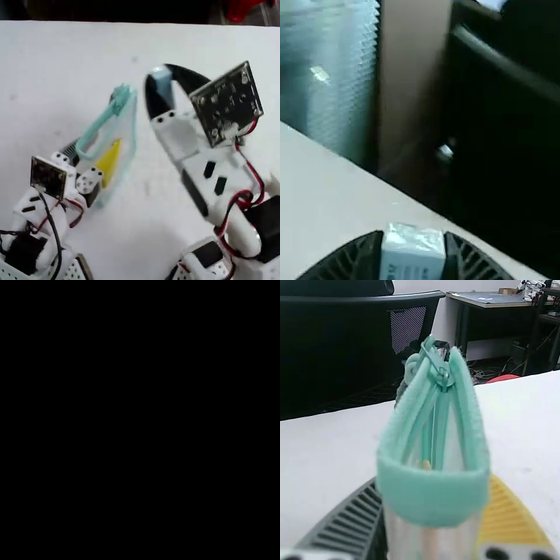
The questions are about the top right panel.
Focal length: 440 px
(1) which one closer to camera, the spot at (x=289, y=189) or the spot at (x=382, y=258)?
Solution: spot at (x=382, y=258)
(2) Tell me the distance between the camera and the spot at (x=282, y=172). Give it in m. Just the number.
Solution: 0.571
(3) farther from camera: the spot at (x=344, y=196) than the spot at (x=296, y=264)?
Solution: yes
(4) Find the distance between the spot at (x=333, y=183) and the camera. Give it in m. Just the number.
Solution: 0.577
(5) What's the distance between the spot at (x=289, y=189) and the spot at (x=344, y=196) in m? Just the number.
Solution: 0.069
